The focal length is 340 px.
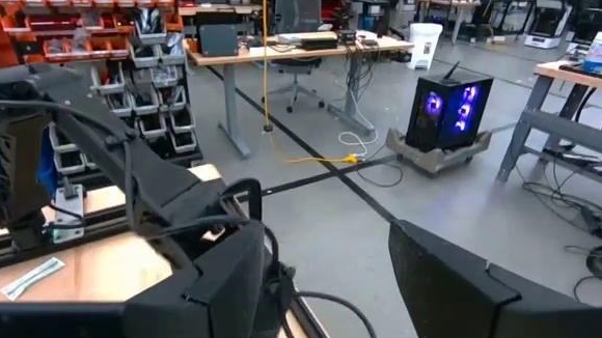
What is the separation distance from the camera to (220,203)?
1.125 ft

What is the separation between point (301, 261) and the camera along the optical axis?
5.778 feet

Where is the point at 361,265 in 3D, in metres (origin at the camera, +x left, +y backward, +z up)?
(-0.316, -1.752, -0.508)

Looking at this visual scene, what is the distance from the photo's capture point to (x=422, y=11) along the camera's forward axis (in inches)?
250.44

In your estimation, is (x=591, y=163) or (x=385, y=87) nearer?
(x=591, y=163)

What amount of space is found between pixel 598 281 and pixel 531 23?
6529 millimetres

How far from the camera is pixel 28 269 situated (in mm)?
575

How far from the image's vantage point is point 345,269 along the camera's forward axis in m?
1.725

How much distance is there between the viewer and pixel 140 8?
6.342 feet

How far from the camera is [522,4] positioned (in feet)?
21.394

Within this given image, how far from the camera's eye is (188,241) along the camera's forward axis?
307 mm

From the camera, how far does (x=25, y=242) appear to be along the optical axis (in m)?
0.579

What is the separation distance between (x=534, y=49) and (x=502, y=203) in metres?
5.683

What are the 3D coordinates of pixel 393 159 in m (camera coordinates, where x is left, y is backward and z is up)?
(-0.758, -2.772, 0.079)

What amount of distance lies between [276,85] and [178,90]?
2164 millimetres

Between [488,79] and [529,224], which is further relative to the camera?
[488,79]

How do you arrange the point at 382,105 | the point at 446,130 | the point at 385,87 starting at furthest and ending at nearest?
the point at 385,87 → the point at 382,105 → the point at 446,130

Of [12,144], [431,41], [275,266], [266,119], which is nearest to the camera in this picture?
[275,266]

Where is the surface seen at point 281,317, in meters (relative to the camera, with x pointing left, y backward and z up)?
(0.020, -0.336, -0.151)

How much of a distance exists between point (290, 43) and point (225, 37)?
581 mm

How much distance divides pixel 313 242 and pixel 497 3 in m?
6.838

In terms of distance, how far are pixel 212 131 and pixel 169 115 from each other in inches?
33.07

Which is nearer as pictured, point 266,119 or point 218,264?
point 218,264
